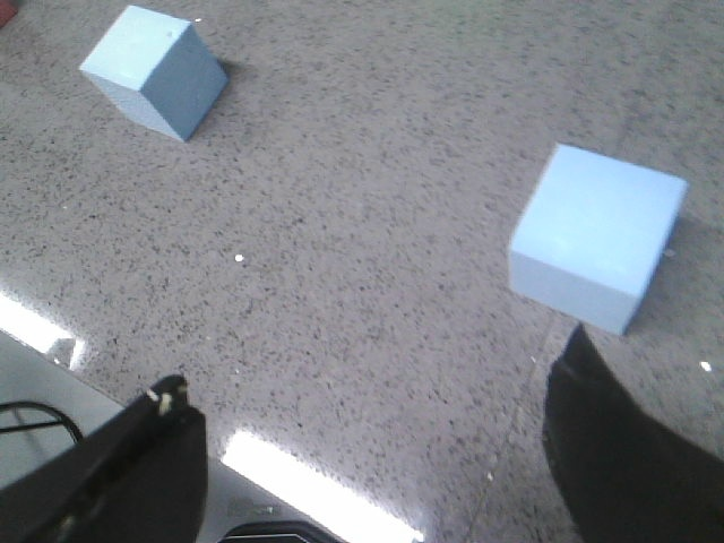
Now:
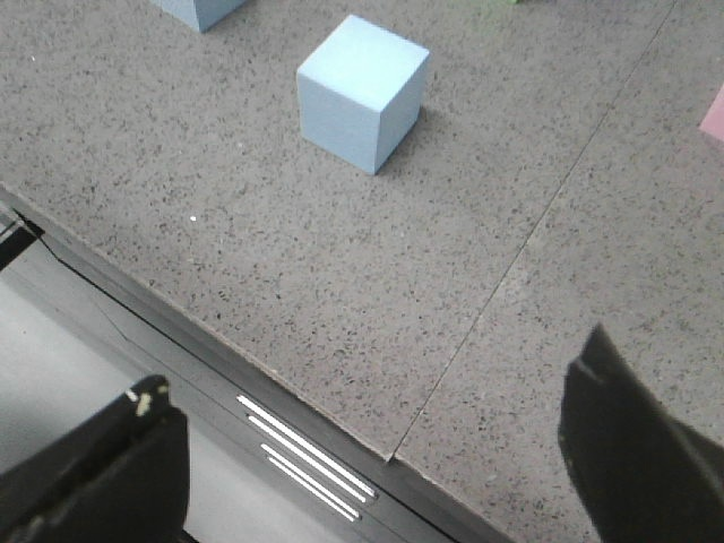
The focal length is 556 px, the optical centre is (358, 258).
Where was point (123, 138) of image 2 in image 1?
[134, 279]
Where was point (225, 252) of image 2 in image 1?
[241, 383]
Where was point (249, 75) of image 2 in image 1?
[236, 174]
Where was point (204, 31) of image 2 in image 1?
[187, 138]
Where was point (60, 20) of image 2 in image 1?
[63, 168]
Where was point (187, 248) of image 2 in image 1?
[205, 386]
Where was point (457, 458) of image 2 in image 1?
out of view
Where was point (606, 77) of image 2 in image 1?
[631, 55]
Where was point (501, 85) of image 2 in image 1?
[503, 105]
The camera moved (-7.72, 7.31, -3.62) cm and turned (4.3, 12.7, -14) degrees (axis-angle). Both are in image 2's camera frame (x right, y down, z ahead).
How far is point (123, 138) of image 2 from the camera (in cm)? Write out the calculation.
Same point in image 1: (134, 279)
Lens distortion: small
Without the rotation = (134, 279) rotated by (-4.3, -12.7, 14) degrees = (-29, 248)
Parallax in x = -29 - 123 = -152 px
Pixels from centre = -29 - 358 = -387 px
Depth = (focal length * move right - pixels from centre * move ahead) / parallax = (556 * (-7.72) - (-387) * (-3.62)) / (-152) = (-4292.32 - 1400.94) / (-152) = -5693.26 / (-152) = 37.5 cm
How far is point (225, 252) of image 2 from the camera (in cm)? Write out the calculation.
Same point in image 1: (241, 383)
Lens distortion: small
Without the rotation = (241, 383) rotated by (-4.3, -12.7, 14) degrees = (65, 388)
Parallax in x = 65 - 225 = -160 px
Pixels from centre = 65 - 358 = -293 px
Depth = (focal length * move right - pixels from centre * move ahead) / parallax = (556 * (-7.72) - (-293) * (-3.62)) / (-160) = (-4292.32 - 1060.66) / (-160) = -5352.98 / (-160) = 33.5 cm
